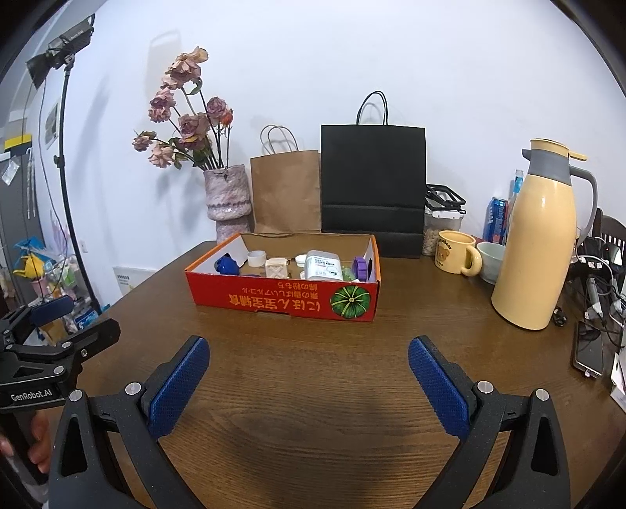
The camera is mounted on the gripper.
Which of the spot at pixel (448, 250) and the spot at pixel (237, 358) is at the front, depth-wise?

the spot at pixel (237, 358)

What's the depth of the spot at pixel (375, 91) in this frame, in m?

around 0.505 metres

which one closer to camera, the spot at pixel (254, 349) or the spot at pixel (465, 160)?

the spot at pixel (254, 349)

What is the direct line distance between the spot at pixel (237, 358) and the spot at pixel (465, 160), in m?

around 0.721 metres

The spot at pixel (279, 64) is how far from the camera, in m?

around 0.511 metres

